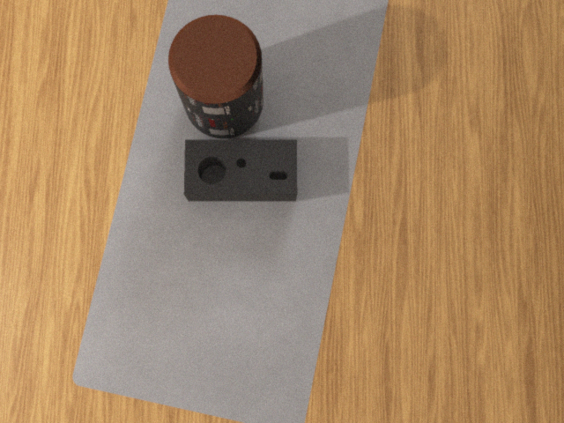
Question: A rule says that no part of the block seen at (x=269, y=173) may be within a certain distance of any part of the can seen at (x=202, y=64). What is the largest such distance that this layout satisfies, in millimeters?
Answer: 9

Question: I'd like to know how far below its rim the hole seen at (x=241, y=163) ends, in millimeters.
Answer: 7

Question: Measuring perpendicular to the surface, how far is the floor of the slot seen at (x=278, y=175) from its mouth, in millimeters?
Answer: 12

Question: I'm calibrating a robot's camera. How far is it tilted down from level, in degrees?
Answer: 81

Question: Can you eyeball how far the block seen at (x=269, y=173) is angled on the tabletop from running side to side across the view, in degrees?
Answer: 0

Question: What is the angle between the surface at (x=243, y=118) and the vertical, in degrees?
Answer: 0

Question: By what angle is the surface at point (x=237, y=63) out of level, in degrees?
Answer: 0

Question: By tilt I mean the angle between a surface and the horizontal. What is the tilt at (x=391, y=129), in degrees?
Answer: 0

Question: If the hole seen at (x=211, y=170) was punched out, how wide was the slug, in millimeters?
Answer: 25

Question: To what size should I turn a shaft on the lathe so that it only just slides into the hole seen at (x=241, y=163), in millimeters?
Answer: 9

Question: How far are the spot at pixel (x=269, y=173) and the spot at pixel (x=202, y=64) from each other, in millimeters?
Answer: 115

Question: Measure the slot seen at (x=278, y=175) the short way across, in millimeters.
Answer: 8

